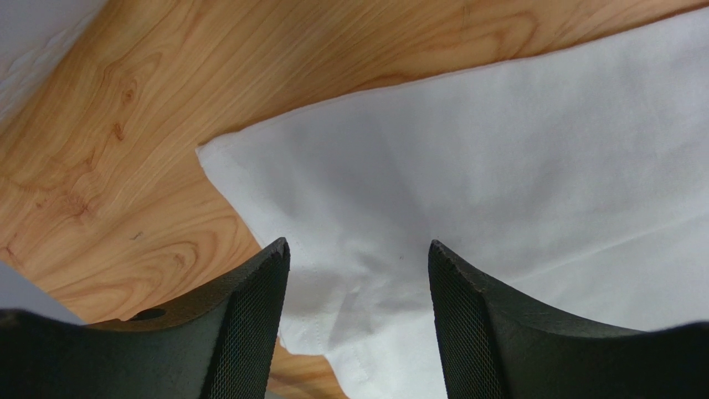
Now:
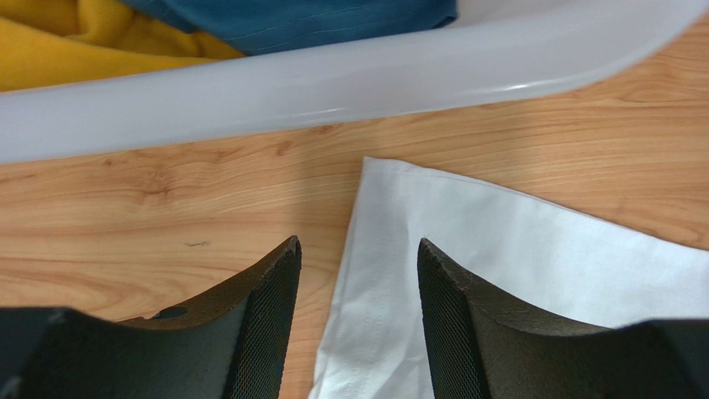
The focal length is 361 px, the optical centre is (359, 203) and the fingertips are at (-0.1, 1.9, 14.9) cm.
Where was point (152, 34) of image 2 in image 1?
out of view
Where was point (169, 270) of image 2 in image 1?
[140, 260]
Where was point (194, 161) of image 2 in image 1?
[79, 177]
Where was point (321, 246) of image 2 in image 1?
[211, 199]
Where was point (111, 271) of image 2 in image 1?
[110, 274]
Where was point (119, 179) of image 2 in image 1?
[56, 213]
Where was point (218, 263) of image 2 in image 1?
[160, 243]
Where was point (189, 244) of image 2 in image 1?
[132, 238]
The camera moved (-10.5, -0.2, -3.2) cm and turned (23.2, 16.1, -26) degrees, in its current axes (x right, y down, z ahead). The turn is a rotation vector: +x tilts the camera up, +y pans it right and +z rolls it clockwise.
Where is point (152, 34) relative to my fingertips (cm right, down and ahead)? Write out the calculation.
Same point in image 1: out of view, so can't triangulate
Depth by eye ≈ 13.8 cm
Right of the camera ≈ -8.0 cm
Down from the camera ≈ -6.6 cm
From the fingertips = (right, down, depth) - fingertips = (-8.0, -6.6, 13.8) - (-0.1, 1.9, 14.9) = (-7.9, -8.5, -1.1) cm
If I closed now, would that point be between the fingertips? no
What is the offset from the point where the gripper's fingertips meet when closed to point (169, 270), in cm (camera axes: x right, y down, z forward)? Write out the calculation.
Same point in image 1: (140, 260)
Lens distortion: small
Corrected for the turn = (140, 260) rotated by (-23.2, -16.1, 26) degrees = (-114, 282)
Parallax in x = -114 - 169 = -283 px
Pixels from centre = -114 - 359 = -473 px
Depth = (focal length * move right - pixels from centre * move ahead) / parallax = (361 * (-10.5) - (-473) * (-3.2)) / (-283) = (-3790.5 - 1513.6) / (-283) = -5304.1 / (-283) = 18.7 cm
Right of the camera = (x - centre x) * depth / focal length = (169 - 359) * 18.7 / 361 = -9.8 cm
Down from the camera = (y - centre y) * depth / focal length = (270 - 203) * 18.7 / 361 = 3.5 cm
From the fingertips = (right, down, depth) - fingertips = (-9.8, 3.5, 18.7) - (-0.1, 1.9, 14.9) = (-9.7, 1.6, 3.8) cm
If I closed now, would that point be between the fingertips? no
